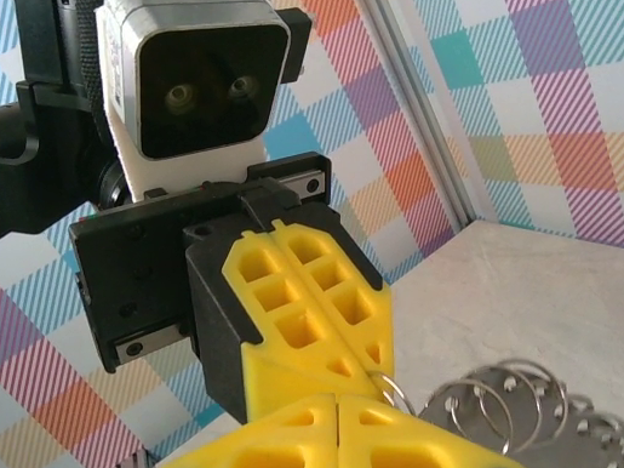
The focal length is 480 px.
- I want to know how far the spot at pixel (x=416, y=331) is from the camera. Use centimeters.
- ~70.6 cm
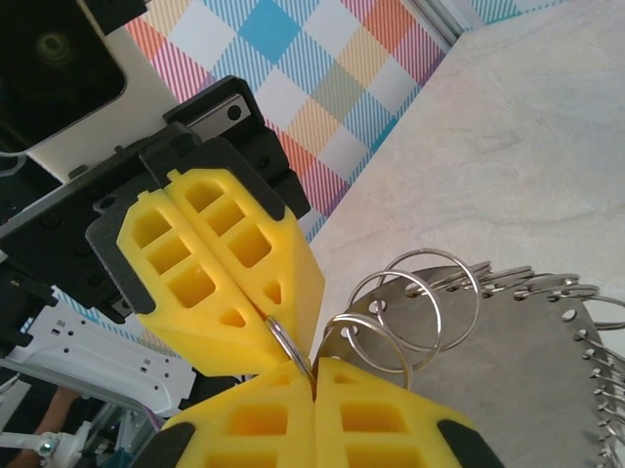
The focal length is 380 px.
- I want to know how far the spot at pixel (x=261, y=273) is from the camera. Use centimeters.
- ~10.1 cm
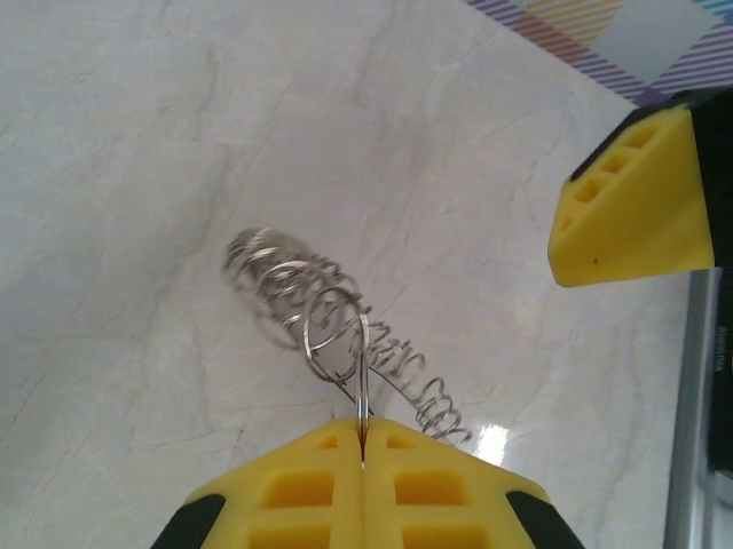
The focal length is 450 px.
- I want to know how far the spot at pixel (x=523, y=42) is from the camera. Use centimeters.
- ~47.8 cm
